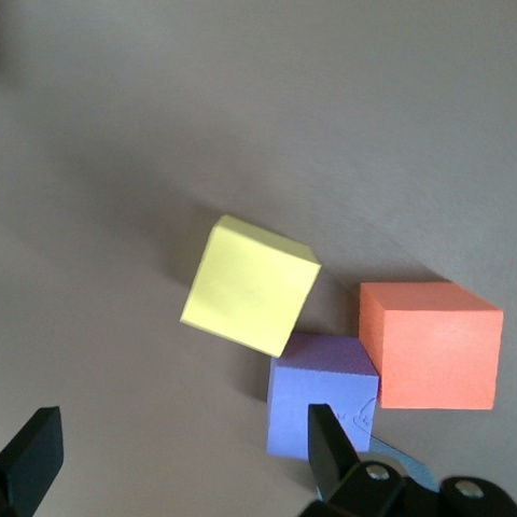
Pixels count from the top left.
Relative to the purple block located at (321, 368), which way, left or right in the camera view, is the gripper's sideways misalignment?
Left.

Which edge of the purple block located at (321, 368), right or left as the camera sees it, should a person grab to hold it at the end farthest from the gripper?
Right.

